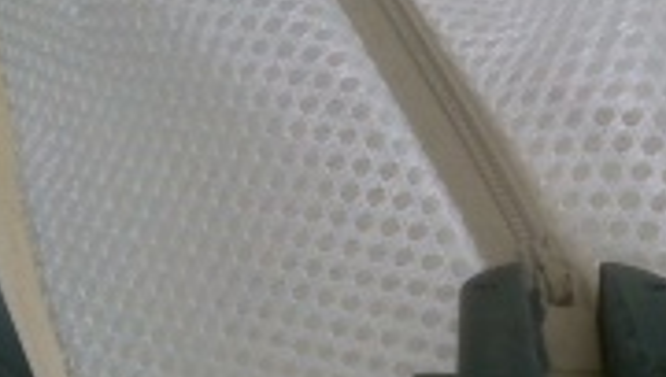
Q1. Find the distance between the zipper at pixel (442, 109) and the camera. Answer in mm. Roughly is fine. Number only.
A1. 129

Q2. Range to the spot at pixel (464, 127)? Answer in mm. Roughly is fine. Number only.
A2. 125

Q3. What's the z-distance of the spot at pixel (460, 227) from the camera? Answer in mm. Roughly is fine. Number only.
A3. 110

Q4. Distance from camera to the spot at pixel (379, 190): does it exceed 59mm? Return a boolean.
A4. true

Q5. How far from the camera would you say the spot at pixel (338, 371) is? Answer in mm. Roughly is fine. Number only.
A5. 113

